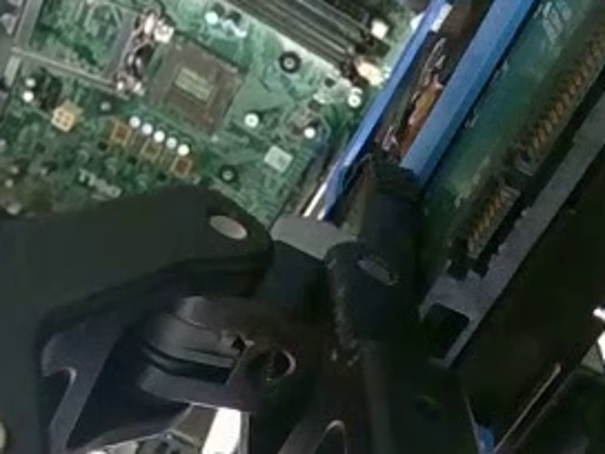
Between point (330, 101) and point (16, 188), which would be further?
point (16, 188)

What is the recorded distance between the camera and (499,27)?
140 mm

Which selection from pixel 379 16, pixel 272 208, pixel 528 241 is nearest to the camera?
pixel 528 241

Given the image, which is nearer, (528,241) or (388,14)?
(528,241)

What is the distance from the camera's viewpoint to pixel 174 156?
507mm

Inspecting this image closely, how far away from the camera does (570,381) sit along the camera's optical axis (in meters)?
0.123

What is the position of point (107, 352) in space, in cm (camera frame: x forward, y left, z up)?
(9.7, 2.1, -1.4)

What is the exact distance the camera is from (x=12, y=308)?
84mm

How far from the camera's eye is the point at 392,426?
0.274ft

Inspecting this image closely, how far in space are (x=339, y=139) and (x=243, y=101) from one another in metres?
0.055

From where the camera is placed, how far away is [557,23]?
11.9 cm

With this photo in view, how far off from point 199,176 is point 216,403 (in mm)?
407

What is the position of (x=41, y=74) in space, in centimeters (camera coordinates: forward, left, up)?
(49.8, 13.8, 8.1)

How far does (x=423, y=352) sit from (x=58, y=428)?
4.0 cm

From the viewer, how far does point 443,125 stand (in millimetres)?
147

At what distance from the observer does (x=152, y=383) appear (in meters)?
0.105

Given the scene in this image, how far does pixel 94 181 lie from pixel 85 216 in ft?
1.422

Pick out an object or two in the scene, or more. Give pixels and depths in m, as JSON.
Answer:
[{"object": "disk", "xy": [586, 38], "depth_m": 0.107}]
